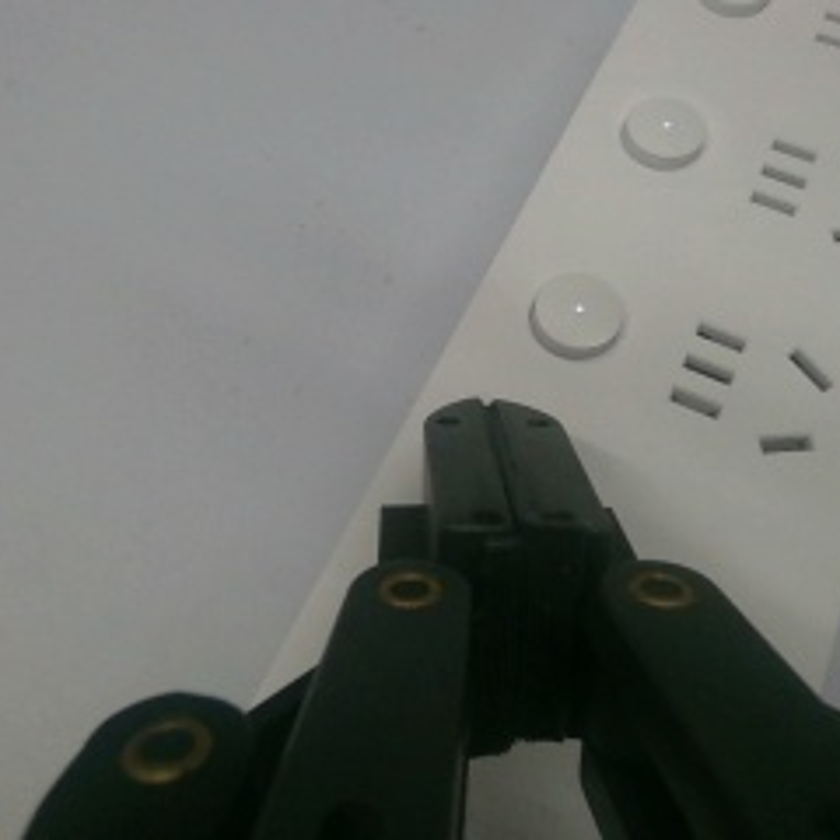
Operator: Looking at the round switch, how wide is it in m? Answer in JSON.
Robot: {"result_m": 0.016}
